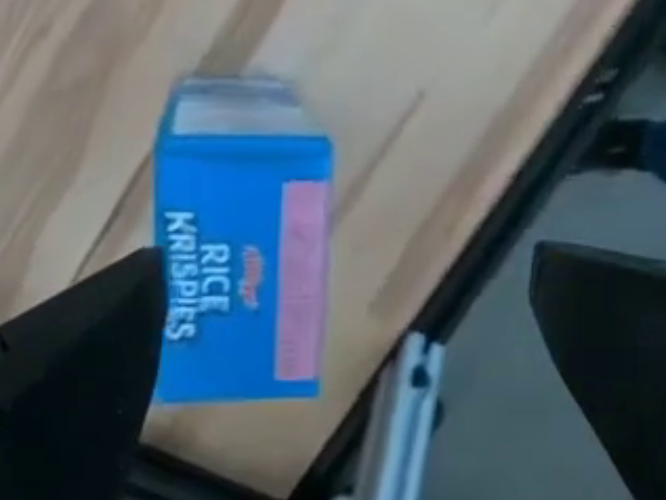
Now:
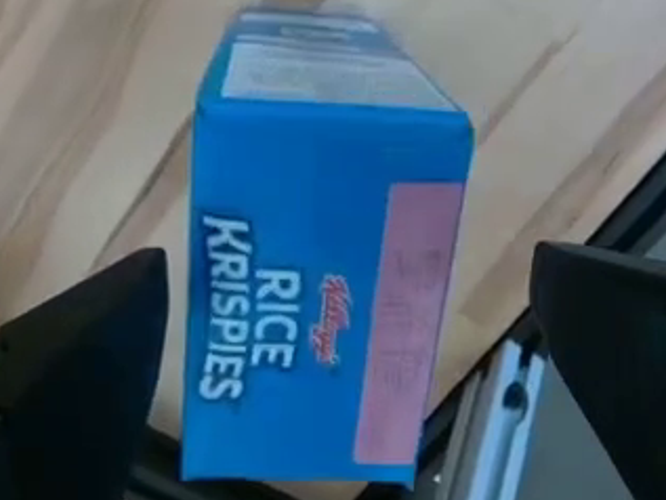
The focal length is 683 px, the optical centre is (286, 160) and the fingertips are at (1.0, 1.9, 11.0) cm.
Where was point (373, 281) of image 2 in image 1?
[277, 249]
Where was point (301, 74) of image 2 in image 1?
[226, 117]
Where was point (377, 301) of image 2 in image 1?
[281, 262]
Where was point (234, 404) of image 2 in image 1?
[190, 341]
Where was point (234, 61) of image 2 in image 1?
[180, 112]
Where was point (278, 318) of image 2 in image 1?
[216, 277]
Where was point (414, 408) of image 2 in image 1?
[311, 337]
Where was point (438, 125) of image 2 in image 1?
[312, 144]
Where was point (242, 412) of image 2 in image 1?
[196, 347]
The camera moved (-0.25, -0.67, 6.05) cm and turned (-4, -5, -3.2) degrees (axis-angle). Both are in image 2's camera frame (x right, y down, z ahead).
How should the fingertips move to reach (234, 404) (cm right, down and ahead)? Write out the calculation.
In image 1: (190, 341)
Lens distortion: small
With the camera's turn undone = (190, 341) rotated by (4, 5, 3.2) degrees = (243, 286)
Disparity in y = 286 - 404 = -118 px
Pixels from centre = 286 - 160 = 126 px
Depth = (focal length * move down - pixels from centre * move ahead) / disparity = (683 * (-0.67) - 126 * 6.05) / (-118) = (-457.61 - 762.3) / (-118) = -1219.91 / (-118) = 10.3 cm
Right of the camera = (x - centre x) * depth / focal length = (234 - 286) * 10.3 / 683 = -0.8 cm
Down from the camera = (y - centre y) * depth / focal length = (404 - 160) * 10.3 / 683 = 3.7 cm
Offset = (right, down, depth) - fingertips = (-0.8, 3.7, 10.3) - (1.0, 1.9, 11.0) = (-1.8, 1.8, -0.7) cm
Between the fingers? maybe
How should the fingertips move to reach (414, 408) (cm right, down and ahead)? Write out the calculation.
In image 1: (311, 337)
Lens distortion: small
With the camera's turn undone = (311, 337) rotated by (4, 5, 3.2) degrees = (362, 291)
Disparity in y = 291 - 408 = -117 px
Pixels from centre = 291 - 160 = 131 px
Depth = (focal length * move down - pixels from centre * move ahead) / disparity = (683 * (-0.67) - 131 * 6.05) / (-117) = (-457.61 - 792.55) / (-117) = -1250.16 / (-117) = 10.7 cm
Right of the camera = (x - centre x) * depth / focal length = (414 - 286) * 10.7 / 683 = 2.0 cm
Down from the camera = (y - centre y) * depth / focal length = (408 - 160) * 10.7 / 683 = 3.9 cm
Offset = (right, down, depth) - fingertips = (2.0, 3.9, 10.7) - (1.0, 1.9, 11.0) = (1.0, 2.0, -0.3) cm
Between the fingers? no
